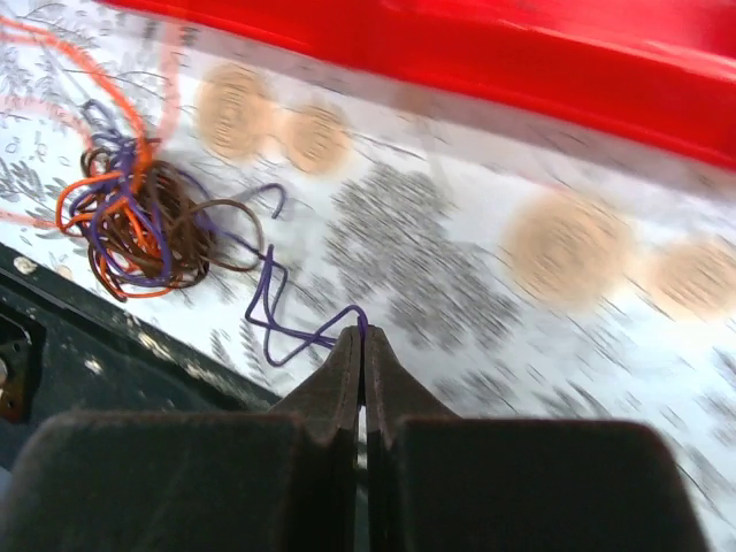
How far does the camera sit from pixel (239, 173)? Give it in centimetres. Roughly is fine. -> 20 centimetres
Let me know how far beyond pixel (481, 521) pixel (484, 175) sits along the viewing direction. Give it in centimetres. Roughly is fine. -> 14 centimetres
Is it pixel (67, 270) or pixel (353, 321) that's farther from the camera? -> pixel (67, 270)
